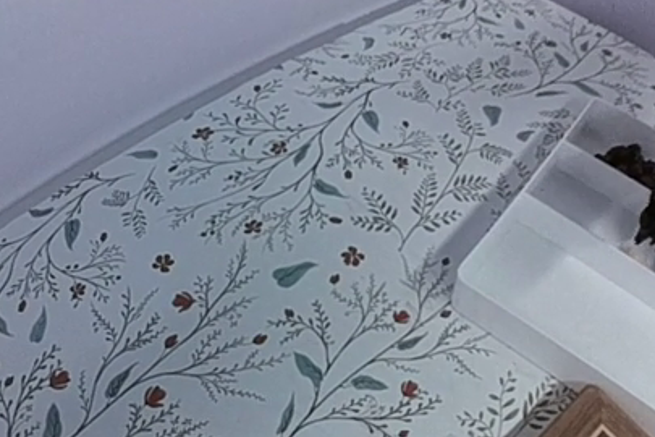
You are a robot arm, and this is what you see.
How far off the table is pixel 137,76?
40 millimeters
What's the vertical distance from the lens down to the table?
327 millimeters
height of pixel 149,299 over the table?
0 millimeters
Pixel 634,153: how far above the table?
16 millimeters
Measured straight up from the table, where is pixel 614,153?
15 millimeters
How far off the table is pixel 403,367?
0 millimeters
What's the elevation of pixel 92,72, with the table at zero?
67 millimeters
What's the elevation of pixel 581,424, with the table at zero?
24 millimeters
